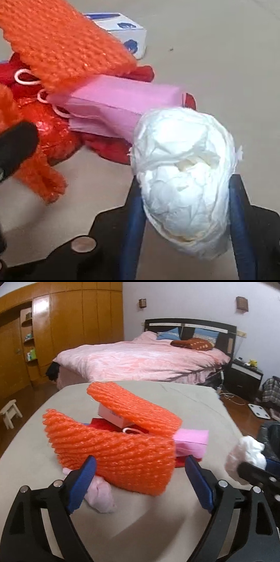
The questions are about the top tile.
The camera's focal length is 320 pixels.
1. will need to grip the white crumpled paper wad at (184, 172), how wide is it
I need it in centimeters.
3.1
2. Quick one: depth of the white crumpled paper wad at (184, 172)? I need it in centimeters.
10.3
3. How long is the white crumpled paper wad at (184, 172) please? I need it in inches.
1.9
